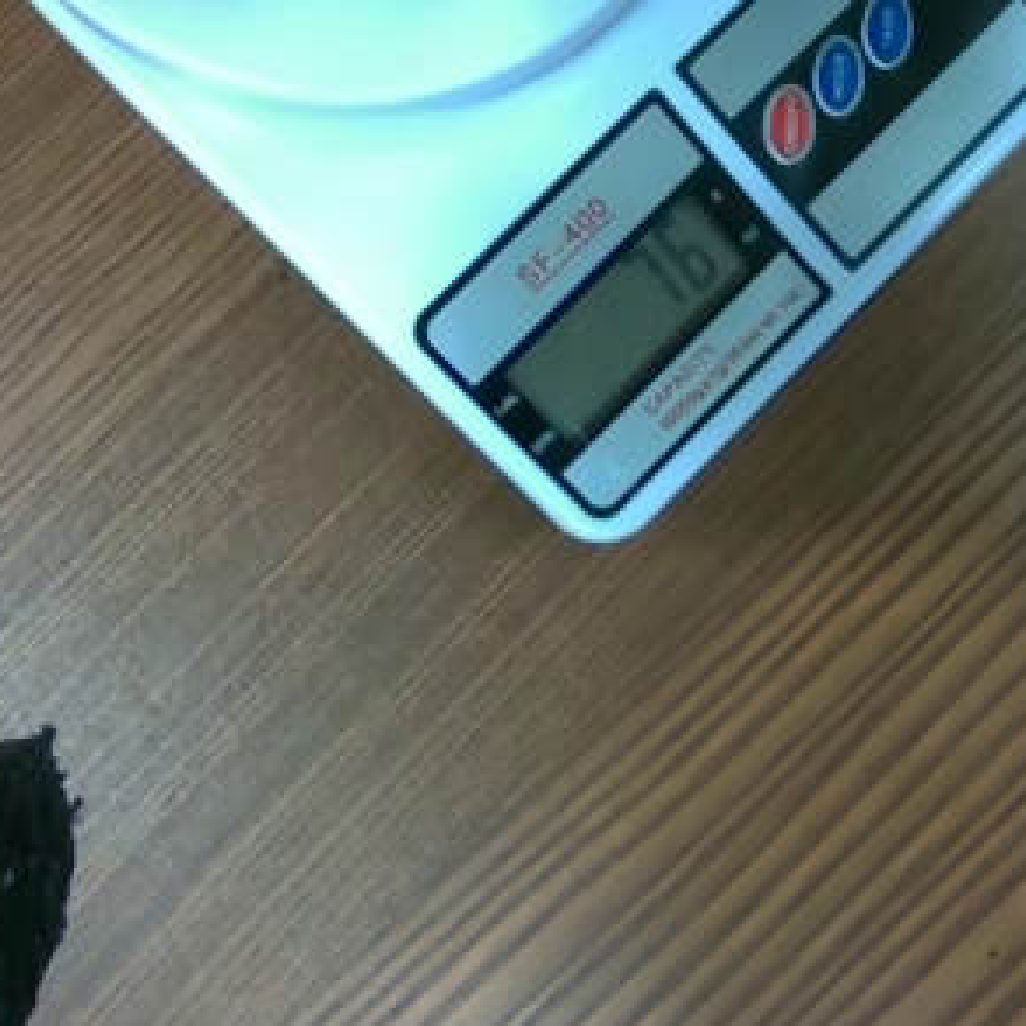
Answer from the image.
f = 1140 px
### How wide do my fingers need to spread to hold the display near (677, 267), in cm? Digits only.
2.0

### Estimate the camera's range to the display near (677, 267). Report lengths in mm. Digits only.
228

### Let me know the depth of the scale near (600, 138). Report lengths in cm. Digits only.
22.1

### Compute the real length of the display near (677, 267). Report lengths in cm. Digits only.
5.0

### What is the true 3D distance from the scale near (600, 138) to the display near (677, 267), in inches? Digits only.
1.2

